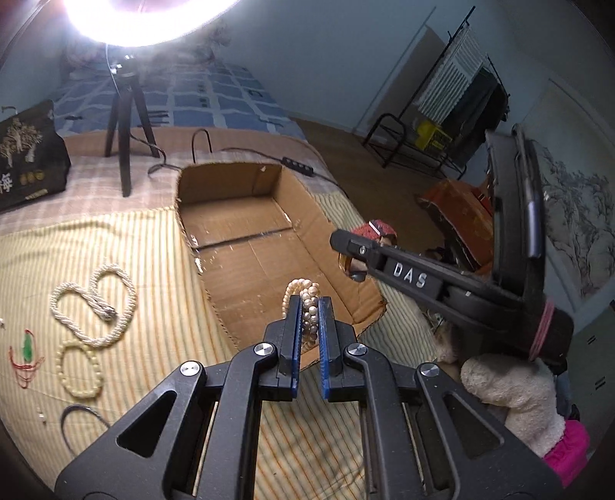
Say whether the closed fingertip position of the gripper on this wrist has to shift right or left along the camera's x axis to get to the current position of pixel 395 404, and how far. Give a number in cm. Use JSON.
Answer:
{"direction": "right", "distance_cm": 2.5}

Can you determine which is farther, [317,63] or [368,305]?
[317,63]

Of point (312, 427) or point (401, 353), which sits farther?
point (401, 353)

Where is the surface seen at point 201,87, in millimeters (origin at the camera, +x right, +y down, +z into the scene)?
(-397, -582, 681)

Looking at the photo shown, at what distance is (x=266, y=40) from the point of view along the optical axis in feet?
3.635

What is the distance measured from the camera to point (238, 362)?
0.072 metres

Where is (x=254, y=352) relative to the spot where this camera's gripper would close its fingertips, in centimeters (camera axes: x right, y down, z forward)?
(-1.9, 0.5, -5.3)

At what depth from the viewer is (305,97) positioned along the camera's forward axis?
5.256ft

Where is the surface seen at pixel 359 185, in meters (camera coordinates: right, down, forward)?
(0.309, -0.340, 1.369)

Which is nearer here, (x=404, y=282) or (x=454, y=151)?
(x=404, y=282)

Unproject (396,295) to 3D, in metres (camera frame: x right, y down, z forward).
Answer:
(0.146, 0.087, 0.369)

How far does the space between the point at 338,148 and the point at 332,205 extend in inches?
53.13

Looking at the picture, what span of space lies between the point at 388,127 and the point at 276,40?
129.1 cm

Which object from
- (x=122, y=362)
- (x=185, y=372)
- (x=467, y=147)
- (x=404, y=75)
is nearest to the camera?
(x=185, y=372)

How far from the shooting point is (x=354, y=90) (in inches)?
66.12

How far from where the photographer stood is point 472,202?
1.355 metres

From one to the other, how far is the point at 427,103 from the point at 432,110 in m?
0.116

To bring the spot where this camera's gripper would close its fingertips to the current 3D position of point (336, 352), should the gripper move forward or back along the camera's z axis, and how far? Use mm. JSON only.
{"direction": "back", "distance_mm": 52}

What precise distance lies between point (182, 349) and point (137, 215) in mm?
187

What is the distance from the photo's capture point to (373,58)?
4.717 ft

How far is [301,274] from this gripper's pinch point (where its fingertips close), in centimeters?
18.0

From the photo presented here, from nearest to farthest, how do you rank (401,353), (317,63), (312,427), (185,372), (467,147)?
(185,372), (312,427), (401,353), (317,63), (467,147)

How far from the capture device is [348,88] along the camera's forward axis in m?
1.643

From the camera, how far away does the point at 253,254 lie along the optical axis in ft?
0.979

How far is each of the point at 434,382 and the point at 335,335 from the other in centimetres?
4.3

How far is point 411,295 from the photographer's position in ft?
0.318

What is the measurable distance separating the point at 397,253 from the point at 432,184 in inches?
99.53
